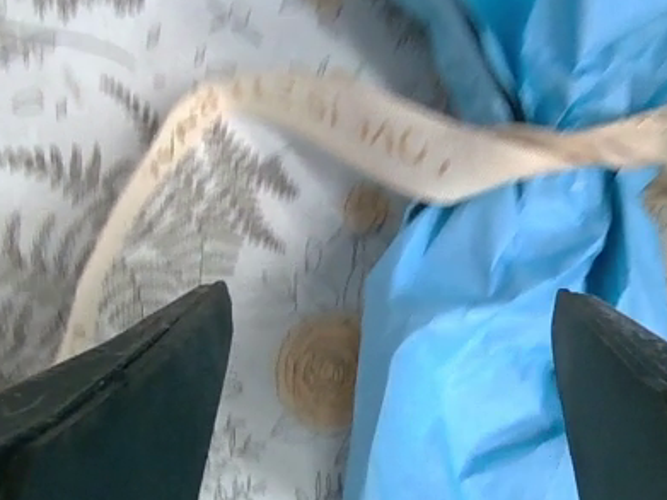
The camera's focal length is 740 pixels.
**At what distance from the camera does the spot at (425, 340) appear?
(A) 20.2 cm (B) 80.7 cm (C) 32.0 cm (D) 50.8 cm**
A

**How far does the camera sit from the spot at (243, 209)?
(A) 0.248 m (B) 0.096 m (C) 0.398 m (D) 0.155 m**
A

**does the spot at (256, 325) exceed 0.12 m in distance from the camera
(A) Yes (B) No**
A

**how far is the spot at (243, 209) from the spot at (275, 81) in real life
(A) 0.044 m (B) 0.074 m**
A

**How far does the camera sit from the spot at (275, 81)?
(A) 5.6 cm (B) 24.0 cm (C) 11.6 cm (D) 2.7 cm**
B

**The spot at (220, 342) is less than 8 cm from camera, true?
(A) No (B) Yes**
A

